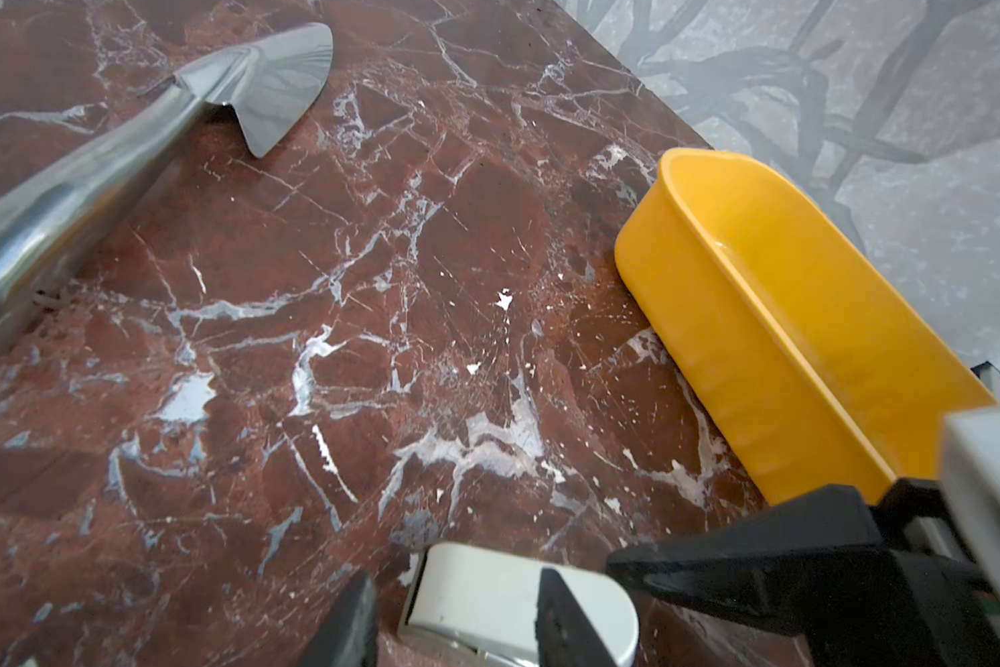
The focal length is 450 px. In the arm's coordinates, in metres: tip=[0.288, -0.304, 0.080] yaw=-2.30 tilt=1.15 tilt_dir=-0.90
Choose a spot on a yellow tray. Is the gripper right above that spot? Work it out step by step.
Yellow tray: at (746, 243)
Spot straight below the gripper: (375, 640)
Offset right in the picture ≈ 0.263 m
Offset up in the picture ≈ 0.249 m
Picture right, in the arm's axes = (cos(yaw), sin(yaw)) = (cos(-2.30), sin(-2.30)) = (-0.666, -0.746)
Picture up, in the arm's axes = (-sin(yaw), cos(yaw)) = (0.746, -0.666)
Move = offset right × picture right + offset up × picture up = 0.263 × (-0.666, -0.746) + 0.249 × (0.746, -0.666) = (0.011, -0.362) m
New position = tip + move = (0.288, -0.304) + (0.011, -0.362) = (0.299, -0.666) m
Length of the move = √(0.011² + (-0.362)²) = 0.362 m
Lined up (within 0.02 m)? 0.362 ≥ 0.02, so no
